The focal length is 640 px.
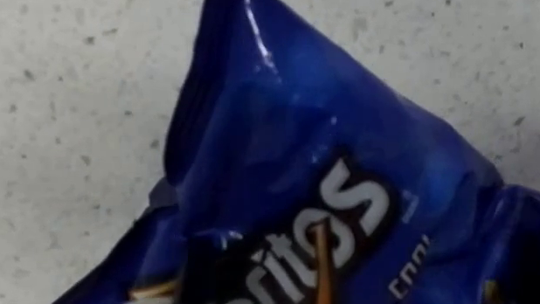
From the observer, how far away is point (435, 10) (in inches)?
6.76

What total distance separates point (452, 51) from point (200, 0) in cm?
6.9

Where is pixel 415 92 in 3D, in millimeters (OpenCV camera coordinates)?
(40, -16, 178)

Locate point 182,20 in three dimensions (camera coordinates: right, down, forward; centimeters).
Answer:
(-2.4, -3.5, 17.2)

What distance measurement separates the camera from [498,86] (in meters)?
0.178

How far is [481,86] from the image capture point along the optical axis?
0.178 metres

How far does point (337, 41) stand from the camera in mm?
173

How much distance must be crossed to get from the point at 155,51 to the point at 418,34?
7.0 centimetres

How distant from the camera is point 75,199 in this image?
0.187 meters

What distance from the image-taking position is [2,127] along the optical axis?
18.0 cm

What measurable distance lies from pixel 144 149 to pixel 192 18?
4.0 centimetres

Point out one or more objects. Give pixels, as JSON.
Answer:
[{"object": "blue packet", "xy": [348, 206]}]

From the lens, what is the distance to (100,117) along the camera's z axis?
179mm

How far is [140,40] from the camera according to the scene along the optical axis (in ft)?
0.568

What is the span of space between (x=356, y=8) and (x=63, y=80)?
0.082 metres
